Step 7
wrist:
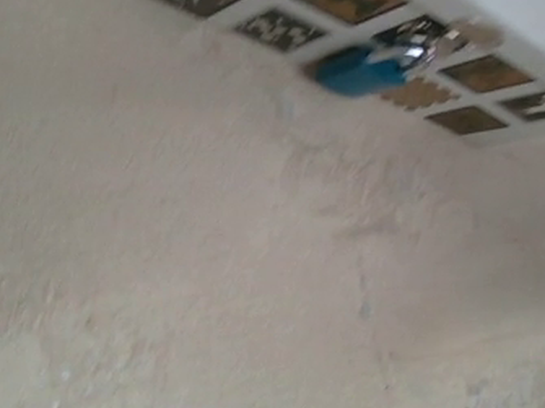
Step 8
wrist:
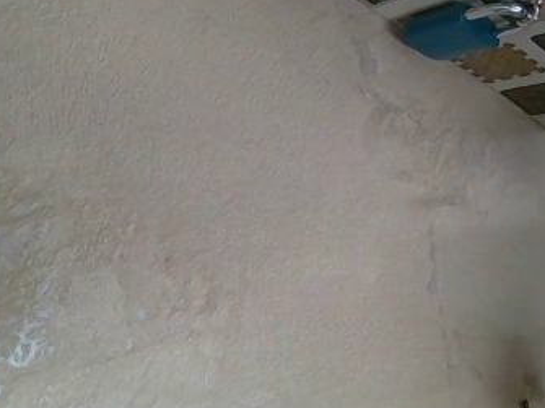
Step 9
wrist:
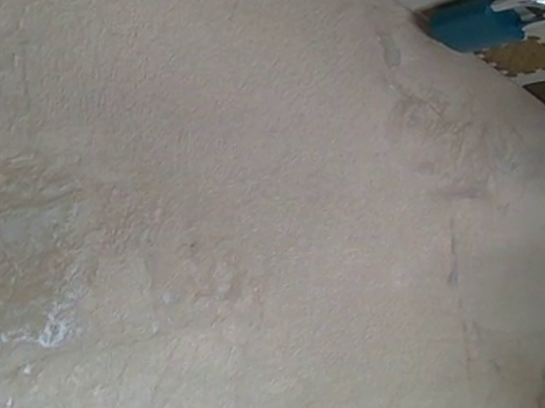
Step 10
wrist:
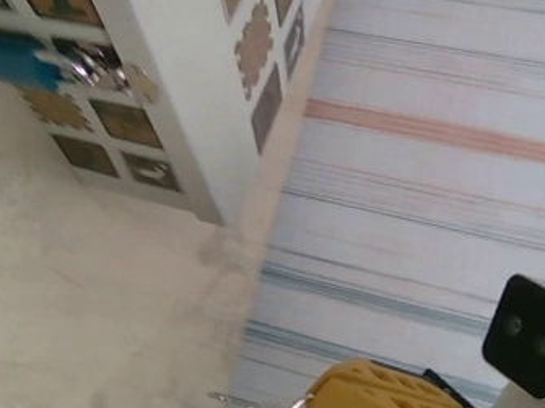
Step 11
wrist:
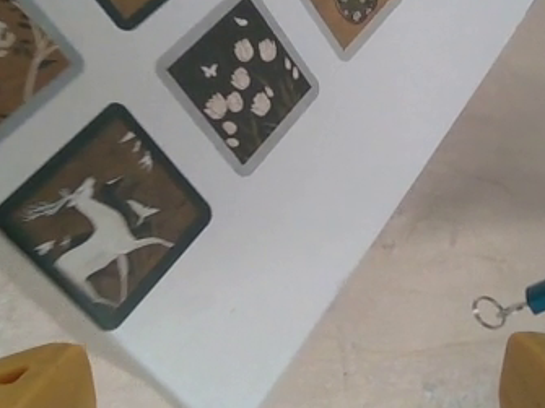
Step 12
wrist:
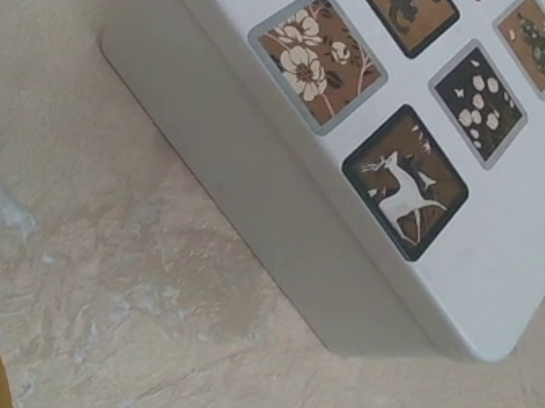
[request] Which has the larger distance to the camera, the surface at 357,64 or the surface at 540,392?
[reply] surface at 540,392
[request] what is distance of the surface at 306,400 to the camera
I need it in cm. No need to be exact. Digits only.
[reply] 27
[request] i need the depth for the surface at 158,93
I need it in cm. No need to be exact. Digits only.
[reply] 24
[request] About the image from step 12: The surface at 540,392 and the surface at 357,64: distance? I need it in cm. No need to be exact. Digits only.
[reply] 22
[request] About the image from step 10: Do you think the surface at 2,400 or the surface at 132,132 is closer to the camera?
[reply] surface at 132,132
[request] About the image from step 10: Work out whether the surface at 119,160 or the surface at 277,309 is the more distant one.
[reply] surface at 277,309
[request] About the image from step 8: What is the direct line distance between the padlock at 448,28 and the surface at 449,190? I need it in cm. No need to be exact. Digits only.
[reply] 7
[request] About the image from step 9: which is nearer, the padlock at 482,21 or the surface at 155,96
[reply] surface at 155,96
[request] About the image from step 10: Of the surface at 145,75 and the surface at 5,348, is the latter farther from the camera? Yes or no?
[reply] Yes
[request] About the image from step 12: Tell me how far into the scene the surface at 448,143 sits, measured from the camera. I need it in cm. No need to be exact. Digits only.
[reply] 22
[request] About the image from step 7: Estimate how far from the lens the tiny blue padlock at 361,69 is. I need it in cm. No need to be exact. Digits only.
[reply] 22
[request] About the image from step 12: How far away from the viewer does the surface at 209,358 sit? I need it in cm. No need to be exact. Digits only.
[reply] 25
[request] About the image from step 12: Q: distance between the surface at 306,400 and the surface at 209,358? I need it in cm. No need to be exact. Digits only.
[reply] 5
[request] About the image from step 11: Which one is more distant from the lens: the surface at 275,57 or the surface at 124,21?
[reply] surface at 275,57
